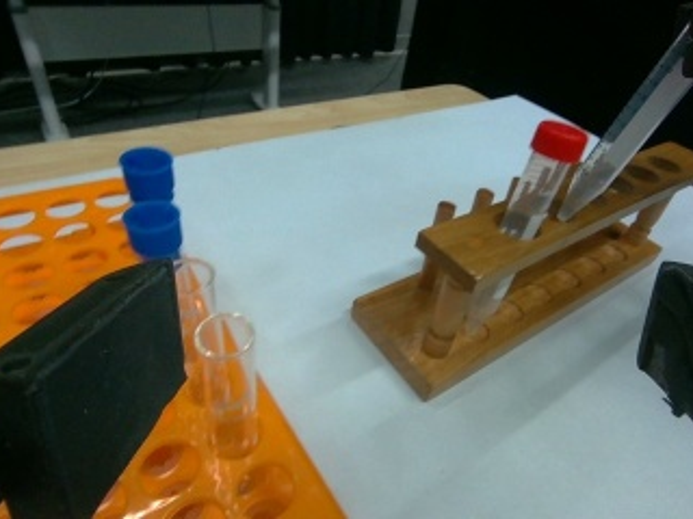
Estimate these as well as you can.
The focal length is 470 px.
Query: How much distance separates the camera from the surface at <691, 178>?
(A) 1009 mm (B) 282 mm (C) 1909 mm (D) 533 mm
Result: (B)
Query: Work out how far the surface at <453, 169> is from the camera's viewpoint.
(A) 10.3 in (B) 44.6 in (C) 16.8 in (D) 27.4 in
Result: (C)
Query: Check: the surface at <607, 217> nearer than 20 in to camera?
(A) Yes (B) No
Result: (A)
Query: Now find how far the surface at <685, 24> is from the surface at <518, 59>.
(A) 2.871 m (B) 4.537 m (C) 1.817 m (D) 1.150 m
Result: (D)
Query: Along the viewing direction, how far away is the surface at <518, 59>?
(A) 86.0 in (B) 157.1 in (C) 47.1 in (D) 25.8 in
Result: (C)
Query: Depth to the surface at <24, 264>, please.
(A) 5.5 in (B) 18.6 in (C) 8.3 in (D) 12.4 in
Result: (C)
